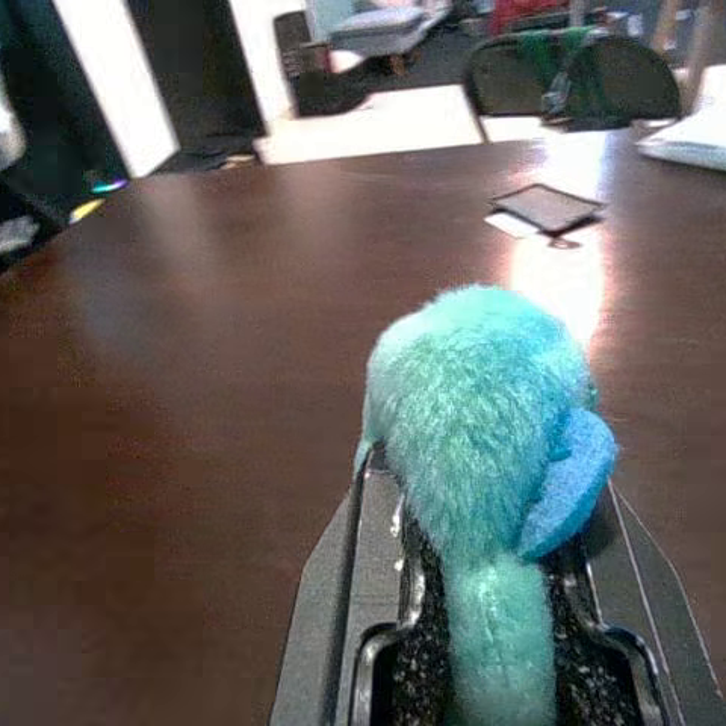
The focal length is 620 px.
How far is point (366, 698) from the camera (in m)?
0.061
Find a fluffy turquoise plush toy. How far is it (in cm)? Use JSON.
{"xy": [478, 386], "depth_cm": 7.4}
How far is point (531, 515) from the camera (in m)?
0.070
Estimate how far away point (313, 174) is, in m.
0.725
